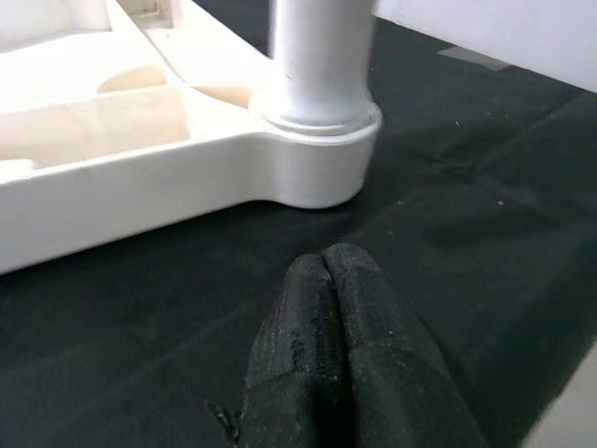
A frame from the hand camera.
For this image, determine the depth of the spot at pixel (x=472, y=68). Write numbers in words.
Thirteen inches
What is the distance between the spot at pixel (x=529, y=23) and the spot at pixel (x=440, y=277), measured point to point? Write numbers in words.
Twelve inches
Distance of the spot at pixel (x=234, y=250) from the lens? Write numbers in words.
Six inches
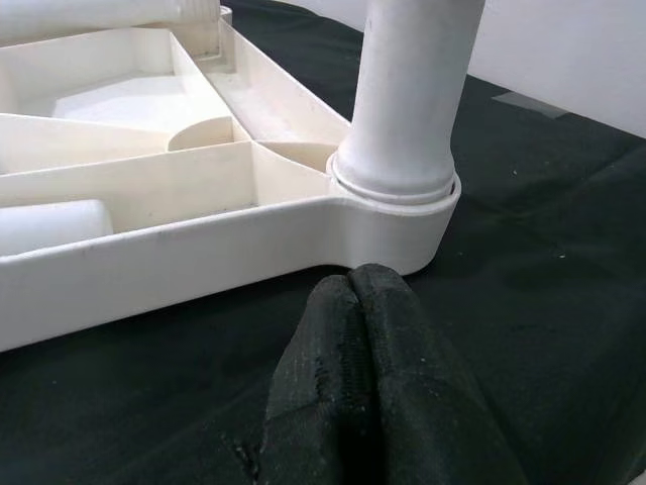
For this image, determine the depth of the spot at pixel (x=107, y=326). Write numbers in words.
Six inches
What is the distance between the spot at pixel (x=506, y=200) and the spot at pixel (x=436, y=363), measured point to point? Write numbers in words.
Eight inches
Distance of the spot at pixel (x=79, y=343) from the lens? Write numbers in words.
Six inches
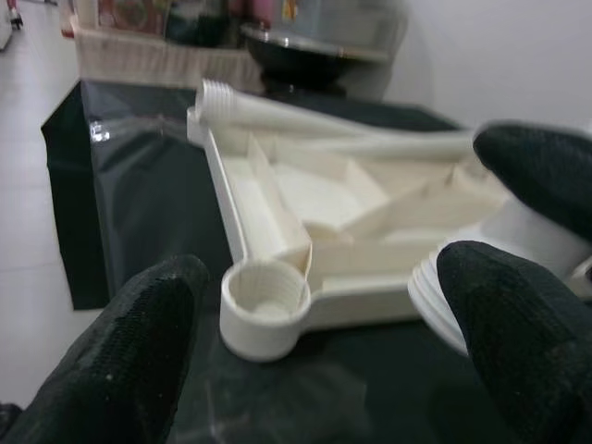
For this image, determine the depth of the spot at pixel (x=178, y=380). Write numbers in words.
Three inches
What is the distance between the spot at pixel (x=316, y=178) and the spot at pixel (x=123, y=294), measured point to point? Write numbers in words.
Fourteen inches
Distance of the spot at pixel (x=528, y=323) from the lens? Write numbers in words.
Three inches
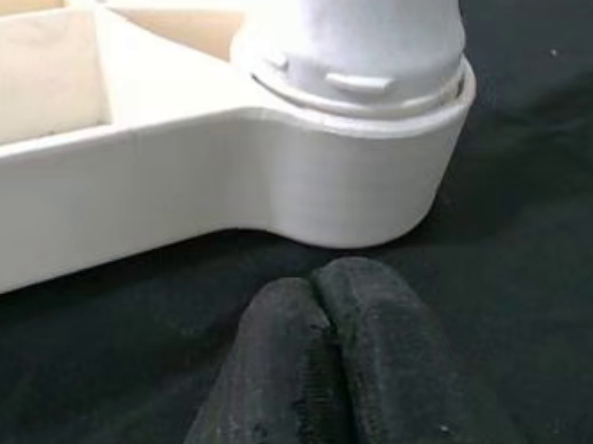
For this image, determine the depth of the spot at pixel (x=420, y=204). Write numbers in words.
Seven inches
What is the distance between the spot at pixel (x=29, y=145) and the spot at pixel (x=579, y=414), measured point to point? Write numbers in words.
Five inches
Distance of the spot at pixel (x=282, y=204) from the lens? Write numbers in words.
Seven inches
